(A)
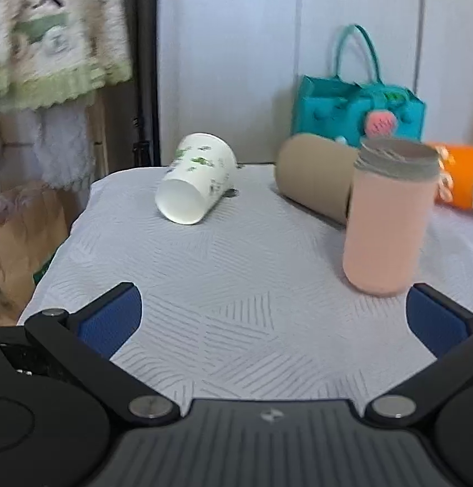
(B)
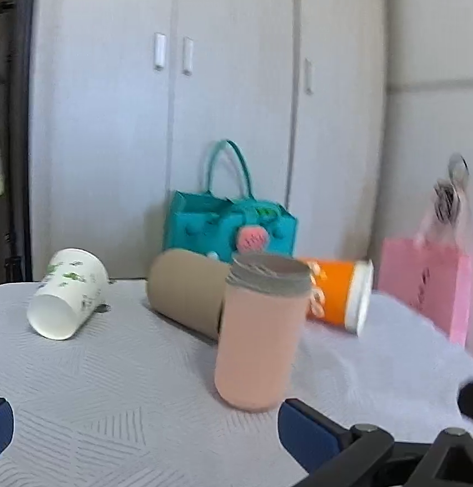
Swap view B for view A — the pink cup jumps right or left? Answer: Right
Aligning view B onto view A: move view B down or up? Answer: Up
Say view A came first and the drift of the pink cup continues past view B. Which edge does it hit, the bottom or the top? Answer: The bottom
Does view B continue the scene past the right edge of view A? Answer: Yes
